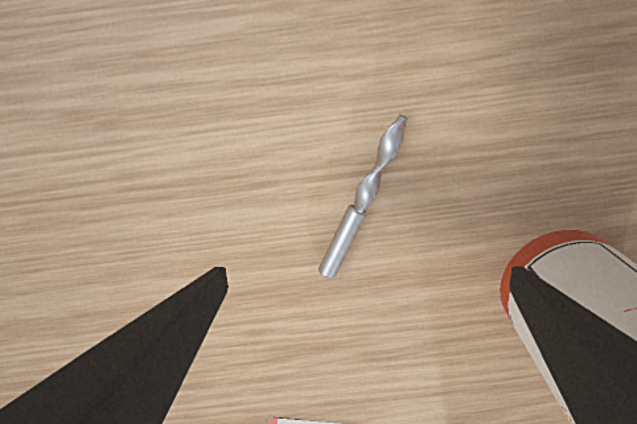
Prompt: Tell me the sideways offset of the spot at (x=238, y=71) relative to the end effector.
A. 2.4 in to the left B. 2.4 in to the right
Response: A

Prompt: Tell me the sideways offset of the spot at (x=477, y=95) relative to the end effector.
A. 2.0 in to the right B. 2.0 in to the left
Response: A

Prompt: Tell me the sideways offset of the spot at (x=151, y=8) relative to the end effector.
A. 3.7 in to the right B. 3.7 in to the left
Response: B

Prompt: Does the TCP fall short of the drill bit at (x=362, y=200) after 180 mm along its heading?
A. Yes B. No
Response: B

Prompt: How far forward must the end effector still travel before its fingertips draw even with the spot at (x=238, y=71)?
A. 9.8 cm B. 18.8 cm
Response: A

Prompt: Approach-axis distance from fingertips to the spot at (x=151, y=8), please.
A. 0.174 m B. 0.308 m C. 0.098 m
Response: C

